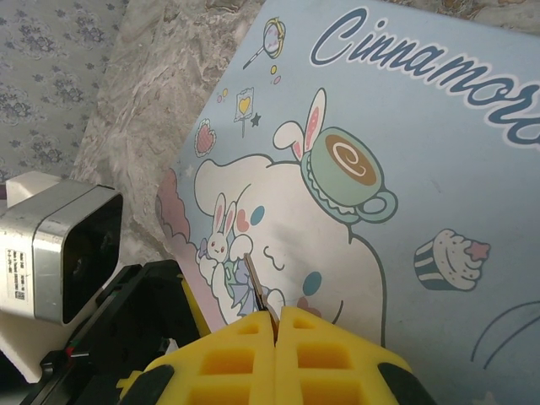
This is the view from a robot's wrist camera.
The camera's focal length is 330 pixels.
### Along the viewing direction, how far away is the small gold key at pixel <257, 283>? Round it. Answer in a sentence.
It's 4in away.

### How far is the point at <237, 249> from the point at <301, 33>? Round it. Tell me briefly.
Best guess: 3in.

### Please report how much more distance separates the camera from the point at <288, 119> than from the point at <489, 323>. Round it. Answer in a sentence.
I'd say 2in.

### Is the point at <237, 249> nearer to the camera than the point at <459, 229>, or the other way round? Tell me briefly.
The point at <459, 229>, I think.

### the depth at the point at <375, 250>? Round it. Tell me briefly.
Around 3in.

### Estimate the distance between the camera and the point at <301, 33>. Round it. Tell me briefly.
5in from the camera.

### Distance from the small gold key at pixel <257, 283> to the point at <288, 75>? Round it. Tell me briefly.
Roughly 3in in a straight line.

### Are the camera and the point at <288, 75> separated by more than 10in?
Nope

